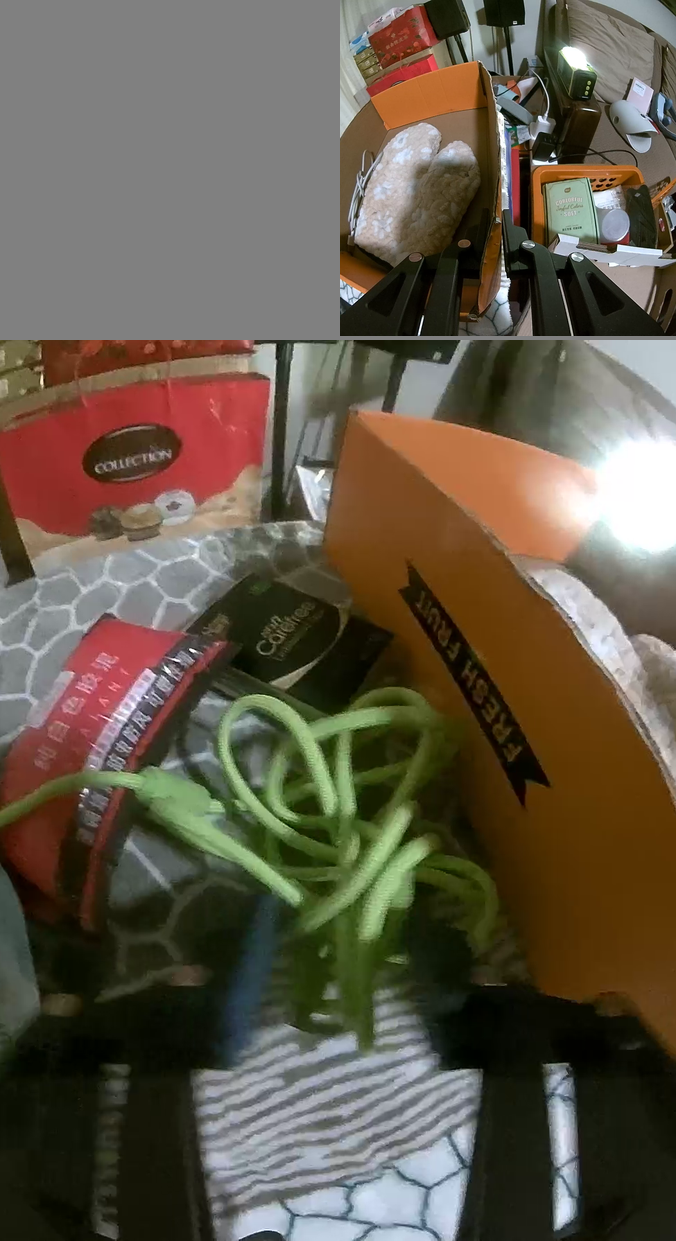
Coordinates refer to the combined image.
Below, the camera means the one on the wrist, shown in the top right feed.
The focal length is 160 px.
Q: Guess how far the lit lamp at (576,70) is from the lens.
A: 0.267 m
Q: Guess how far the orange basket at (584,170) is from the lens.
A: 0.271 m
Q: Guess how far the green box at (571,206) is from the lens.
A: 0.233 m
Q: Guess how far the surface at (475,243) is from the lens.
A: 0.081 m
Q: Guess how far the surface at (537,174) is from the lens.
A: 0.277 m
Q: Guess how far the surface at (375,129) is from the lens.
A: 0.238 m
